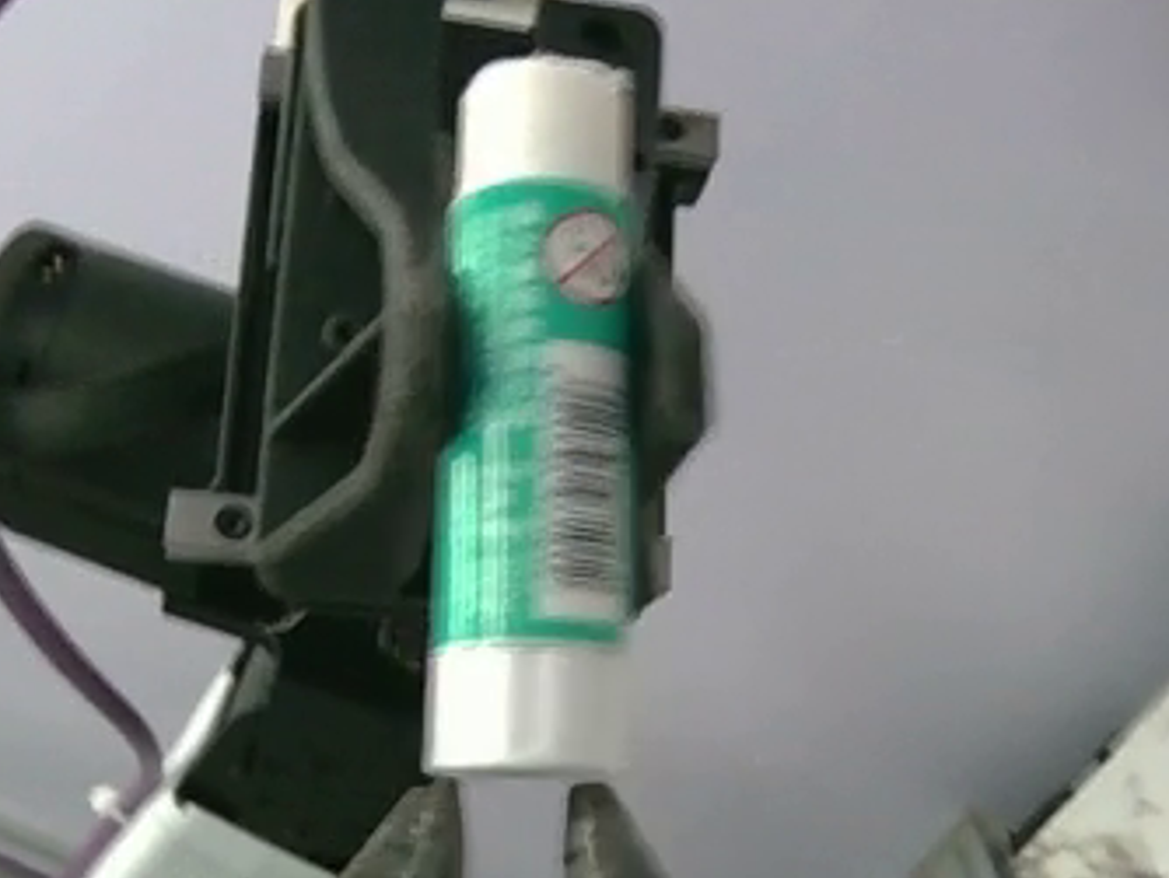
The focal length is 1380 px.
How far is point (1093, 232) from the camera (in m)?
0.631
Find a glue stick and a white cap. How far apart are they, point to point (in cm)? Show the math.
Glue stick: at (533, 603), depth ≈ 13.2 cm
White cap: at (540, 113), depth ≈ 13.9 cm
Difference in the image plane ≈ 5.0 cm
Depth difference = 13.9 - 13.2 = 0.7 cm
Distance = √(difference in the image plane² + depth difference²) = √(5.0² + 0.7²) = 5.0 cm
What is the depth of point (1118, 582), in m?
0.717
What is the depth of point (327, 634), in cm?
32.2
